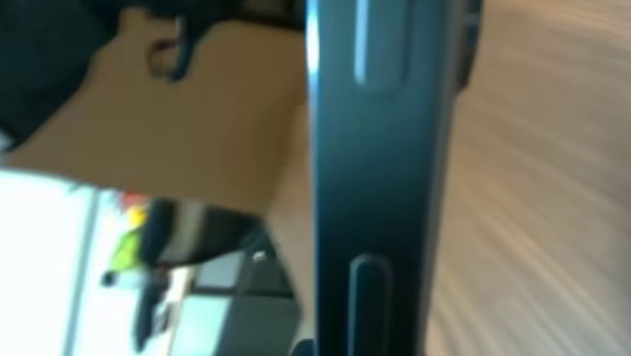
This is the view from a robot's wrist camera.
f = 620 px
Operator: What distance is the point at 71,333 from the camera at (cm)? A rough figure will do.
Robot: 283 centimetres
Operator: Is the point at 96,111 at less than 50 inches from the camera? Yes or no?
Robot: yes
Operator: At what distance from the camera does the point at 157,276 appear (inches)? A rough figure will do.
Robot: 97 inches
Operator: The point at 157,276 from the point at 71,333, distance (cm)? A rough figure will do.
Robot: 67 centimetres
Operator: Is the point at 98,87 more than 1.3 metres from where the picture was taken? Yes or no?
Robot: no
